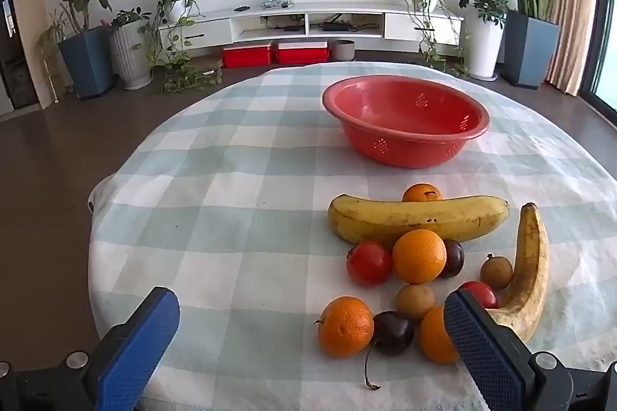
A person faces the camera. To push the brownish round fruit located at <496, 270> toward the tomato located at <369, 263>, which way should they slide it, their left or right?
[a] left
[b] right
Answer: b
If the robot turned its wrist camera as little as possible so that the brownish round fruit located at <496, 270> ended up dead centre, would it turn left or right?
[a] right
[b] left
Answer: a
